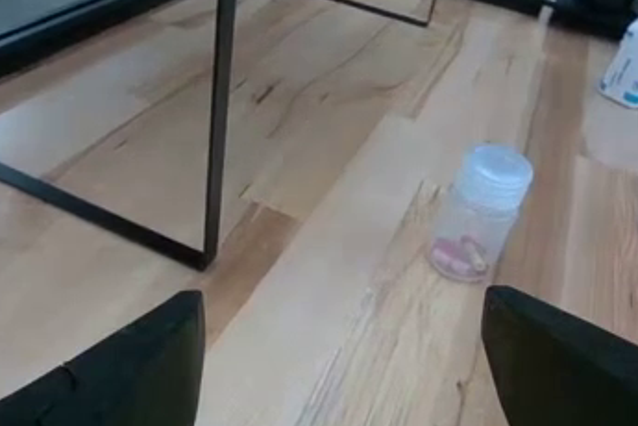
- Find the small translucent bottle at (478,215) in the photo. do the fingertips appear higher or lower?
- lower
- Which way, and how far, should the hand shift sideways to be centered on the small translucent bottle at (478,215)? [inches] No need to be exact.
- 3 in right
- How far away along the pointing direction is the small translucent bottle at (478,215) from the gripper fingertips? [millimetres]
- about 161 mm
